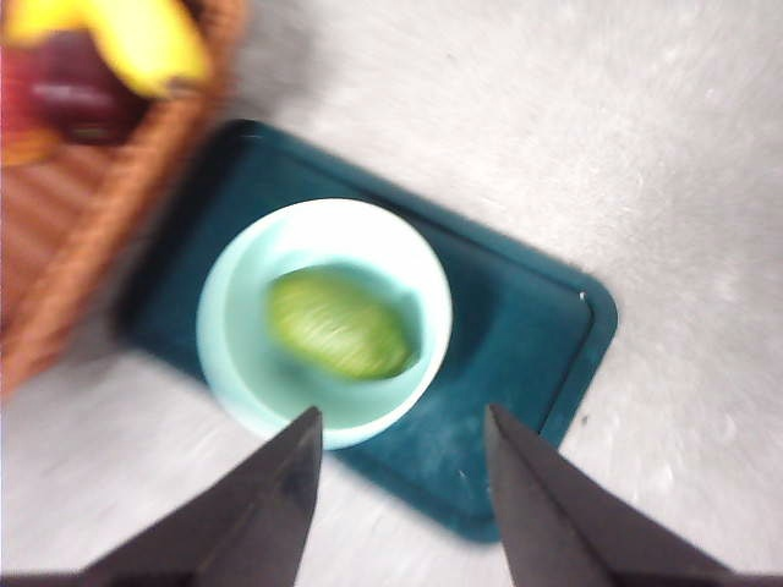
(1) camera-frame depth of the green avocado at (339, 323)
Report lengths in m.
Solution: ~0.272 meters
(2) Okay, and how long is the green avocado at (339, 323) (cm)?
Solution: ~8.0 centimeters
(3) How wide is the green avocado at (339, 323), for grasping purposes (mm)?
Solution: ~48 millimeters
